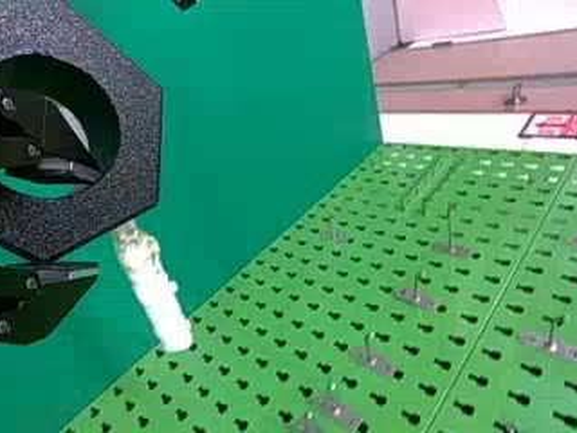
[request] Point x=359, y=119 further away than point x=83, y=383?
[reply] Yes
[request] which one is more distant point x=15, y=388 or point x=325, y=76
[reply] Point x=325, y=76
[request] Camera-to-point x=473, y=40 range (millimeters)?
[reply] 2238 mm
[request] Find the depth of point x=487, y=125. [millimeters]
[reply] 1445 mm
